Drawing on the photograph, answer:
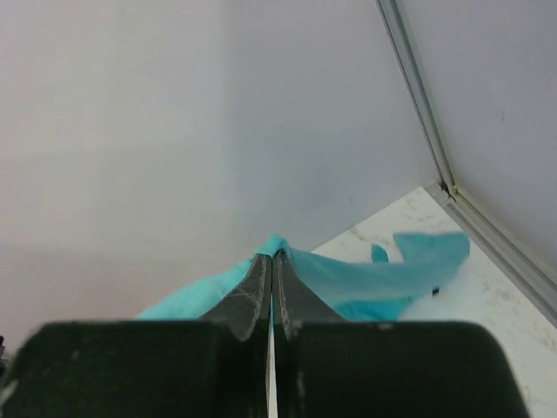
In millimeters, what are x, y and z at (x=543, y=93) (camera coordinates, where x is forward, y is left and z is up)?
(369, -292, 127)

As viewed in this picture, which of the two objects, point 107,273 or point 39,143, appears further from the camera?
point 107,273

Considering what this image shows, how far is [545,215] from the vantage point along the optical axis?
515 mm

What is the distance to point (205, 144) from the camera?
65.7 cm

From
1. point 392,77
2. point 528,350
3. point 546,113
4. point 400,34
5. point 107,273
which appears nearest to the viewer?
point 546,113

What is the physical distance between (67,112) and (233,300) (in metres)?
0.62

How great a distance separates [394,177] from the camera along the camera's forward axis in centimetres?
79.9

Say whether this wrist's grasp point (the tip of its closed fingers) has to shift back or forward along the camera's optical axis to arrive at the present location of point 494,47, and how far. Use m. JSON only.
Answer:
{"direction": "forward", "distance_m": 0.251}

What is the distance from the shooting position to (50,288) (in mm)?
813

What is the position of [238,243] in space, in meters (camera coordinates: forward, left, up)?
(0.838, 0.096, -0.082)

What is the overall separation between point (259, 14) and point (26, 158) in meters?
0.48

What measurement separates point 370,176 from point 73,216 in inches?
25.55

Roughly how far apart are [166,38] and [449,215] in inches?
24.63

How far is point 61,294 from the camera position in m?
0.83

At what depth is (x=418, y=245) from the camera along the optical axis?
2.265ft

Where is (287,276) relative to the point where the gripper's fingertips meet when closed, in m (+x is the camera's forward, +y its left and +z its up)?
(-0.039, -0.005, -0.001)

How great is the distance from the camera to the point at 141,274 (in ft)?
2.76

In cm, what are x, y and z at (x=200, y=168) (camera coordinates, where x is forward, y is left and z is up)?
(68.8, 15.4, 8.3)

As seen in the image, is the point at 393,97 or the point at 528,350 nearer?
the point at 528,350

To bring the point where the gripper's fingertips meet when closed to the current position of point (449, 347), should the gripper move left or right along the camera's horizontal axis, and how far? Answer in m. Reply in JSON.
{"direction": "right", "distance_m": 0.018}

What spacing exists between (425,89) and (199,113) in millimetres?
430

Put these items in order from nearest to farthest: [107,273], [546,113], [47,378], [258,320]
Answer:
[47,378] < [258,320] < [546,113] < [107,273]

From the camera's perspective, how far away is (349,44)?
0.59 meters

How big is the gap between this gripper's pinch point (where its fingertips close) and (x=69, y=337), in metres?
0.12

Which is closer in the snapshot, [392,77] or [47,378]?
[47,378]

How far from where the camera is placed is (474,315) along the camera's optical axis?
566 mm

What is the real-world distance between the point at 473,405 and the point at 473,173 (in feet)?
2.52
